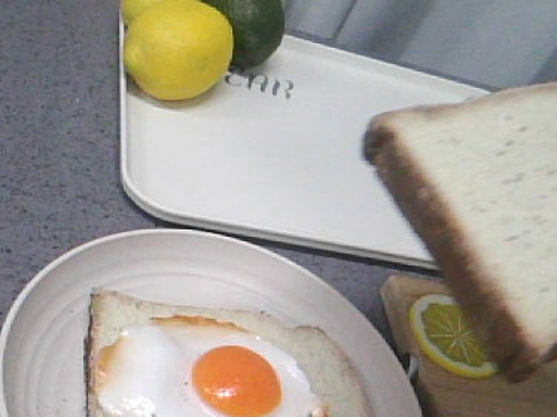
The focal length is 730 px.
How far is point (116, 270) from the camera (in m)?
0.371
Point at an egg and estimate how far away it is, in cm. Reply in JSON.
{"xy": [227, 399], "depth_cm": 31.8}
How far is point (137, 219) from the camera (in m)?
0.423
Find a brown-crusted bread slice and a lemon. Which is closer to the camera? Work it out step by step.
Brown-crusted bread slice: pixel (547, 198), depth: about 25.5 cm
Lemon: pixel (449, 340), depth: about 40.4 cm
Comparison: 25.5 < 40.4
Closer to the camera: brown-crusted bread slice
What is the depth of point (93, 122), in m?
0.470
